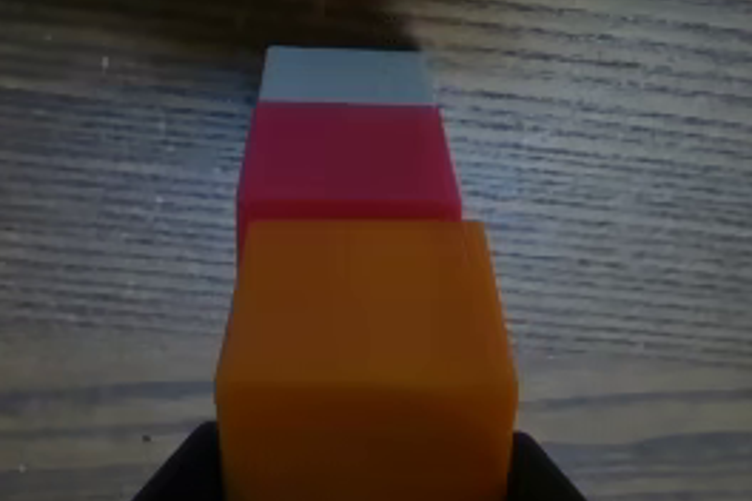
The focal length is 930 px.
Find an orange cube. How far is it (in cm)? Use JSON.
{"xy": [366, 371], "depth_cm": 7.9}
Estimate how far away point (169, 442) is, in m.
0.185
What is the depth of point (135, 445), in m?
0.186
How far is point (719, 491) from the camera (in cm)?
19.5
